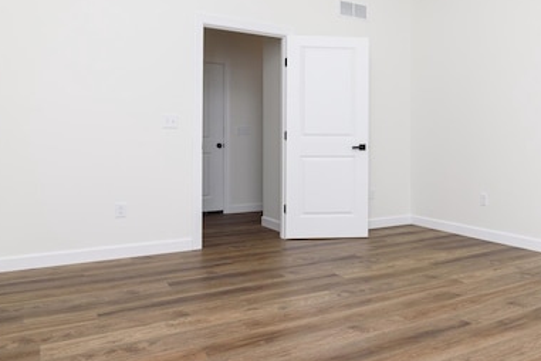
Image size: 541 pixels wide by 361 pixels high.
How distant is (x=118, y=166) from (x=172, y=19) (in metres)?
1.42

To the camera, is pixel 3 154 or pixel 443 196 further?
pixel 443 196

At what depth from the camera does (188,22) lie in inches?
173

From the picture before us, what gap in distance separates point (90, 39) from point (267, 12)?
1.70 m

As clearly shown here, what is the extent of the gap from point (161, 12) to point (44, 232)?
210 cm

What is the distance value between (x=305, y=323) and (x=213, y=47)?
516cm

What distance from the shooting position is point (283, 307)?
289 centimetres

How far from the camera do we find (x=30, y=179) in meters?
3.97

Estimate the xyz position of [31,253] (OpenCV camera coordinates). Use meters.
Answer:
(-1.83, 0.55, 4.01)

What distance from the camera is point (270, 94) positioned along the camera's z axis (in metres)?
5.61

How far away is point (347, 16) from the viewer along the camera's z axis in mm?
5142

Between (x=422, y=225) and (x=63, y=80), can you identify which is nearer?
(x=63, y=80)

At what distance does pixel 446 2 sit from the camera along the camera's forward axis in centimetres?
495

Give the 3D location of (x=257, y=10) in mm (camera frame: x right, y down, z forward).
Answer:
(-119, -1744, 4681)

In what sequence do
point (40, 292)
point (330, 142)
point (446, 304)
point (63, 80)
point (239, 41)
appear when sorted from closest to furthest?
point (446, 304) < point (40, 292) < point (63, 80) < point (330, 142) < point (239, 41)

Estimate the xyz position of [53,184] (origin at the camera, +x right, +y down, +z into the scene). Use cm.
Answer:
(-171, 1, 405)

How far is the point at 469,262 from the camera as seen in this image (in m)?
3.76

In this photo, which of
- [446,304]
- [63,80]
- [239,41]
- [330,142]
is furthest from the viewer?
[239,41]

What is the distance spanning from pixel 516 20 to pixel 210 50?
4262 mm

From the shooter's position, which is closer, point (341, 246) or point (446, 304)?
point (446, 304)

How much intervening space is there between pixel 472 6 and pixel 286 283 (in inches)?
140

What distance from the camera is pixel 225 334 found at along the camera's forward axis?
8.30ft

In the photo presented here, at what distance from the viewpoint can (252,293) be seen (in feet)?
10.5
